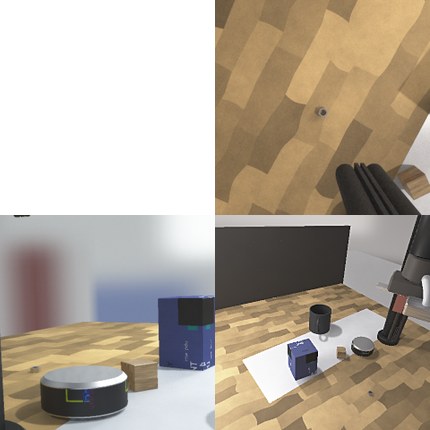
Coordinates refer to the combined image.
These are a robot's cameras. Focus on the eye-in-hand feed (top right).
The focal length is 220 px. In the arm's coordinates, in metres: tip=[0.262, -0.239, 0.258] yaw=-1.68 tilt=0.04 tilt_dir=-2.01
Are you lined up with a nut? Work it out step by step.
Nut: at (325, 114)
Where the gripper would land: (315, 104)
Error right in the image ≈ 0.013 m
Error up in the image ≈ -0.014 m
Image right, in the arm's axes = (cos(yaw), sin(yaw)) = (cos(-1.68), sin(-1.68)) = (-0.109, -0.994)
Image up, in the arm's axes = (-sin(yaw), cos(yaw)) = (0.994, -0.109)
Move = error right × image right + error up × image up = 0.013 × (-0.109, -0.994) + (-0.014) × (0.994, -0.109) = (-0.015, -0.011) m
Goal = tip + move = (0.262, -0.239) + (-0.015, -0.011) = (0.247, -0.250) m
Length of the move = √((-0.015)² + (-0.011)²) = 0.019 m
Lined up (within 0.02 m)? 0.019 < 0.02, so yes
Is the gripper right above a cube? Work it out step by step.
Cube: at (414, 182)
Where the gripper would land: (315, 104)
Error right in the image ≈ 0.140 m
Error up in the image ≈ -0.111 m
Image right, in the arm's axes = (cos(yaw), sin(yaw)) = (cos(-1.68), sin(-1.68)) = (-0.109, -0.994)
Image up, in the arm's axes = (-sin(yaw), cos(yaw)) = (0.994, -0.109)
Move = error right × image right + error up × image up = 0.140 × (-0.109, -0.994) + (-0.111) × (0.994, -0.109) = (-0.126, -0.127) m
Goal = tip + move = (0.262, -0.239) + (-0.126, -0.127) = (0.136, -0.366) m
Length of the move = √((-0.126)² + (-0.127)²) = 0.179 m
Lined up (within 0.02 m)? 0.179 ≥ 0.02, so no
